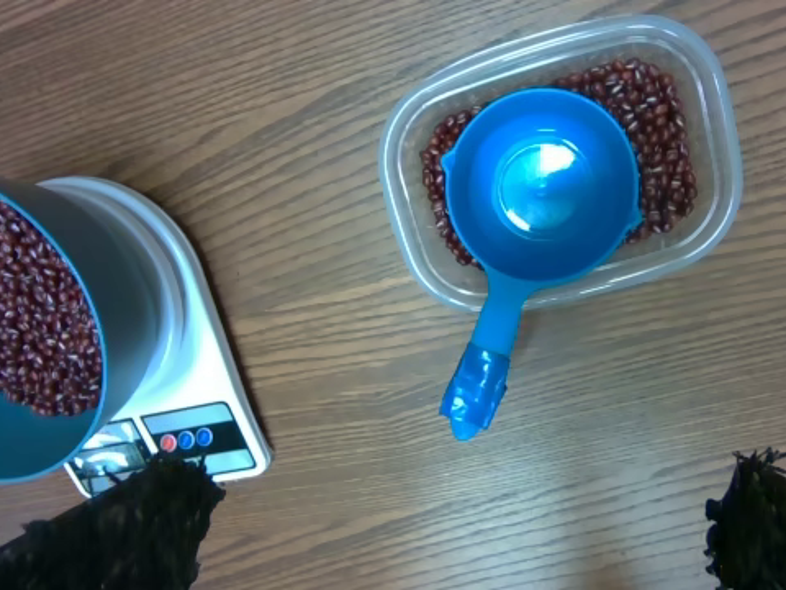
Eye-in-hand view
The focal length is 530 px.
* **the blue scoop at (542, 171) lateral position vs fingertips (inches):** right by 1.4
* **the blue scoop at (542, 171) up/down offset (gripper frame) (inches):** up by 0.7
* **the bowl at (10, 444) lateral side:** left
